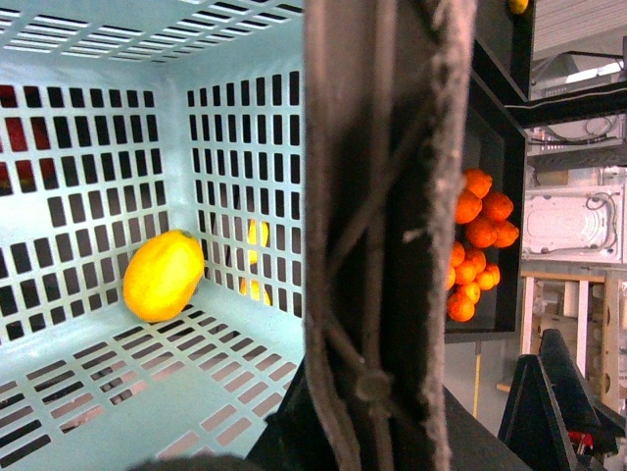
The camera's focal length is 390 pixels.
Say which is nearer to the lens: point <162, 204> or point <238, 78>.
=> Point <238, 78>
Looking at this photo, what's the depth of point <49, 313>? Measure in meters.
=> 0.284m
Locate a yellow oval lemon with one point.
=> <164, 276>
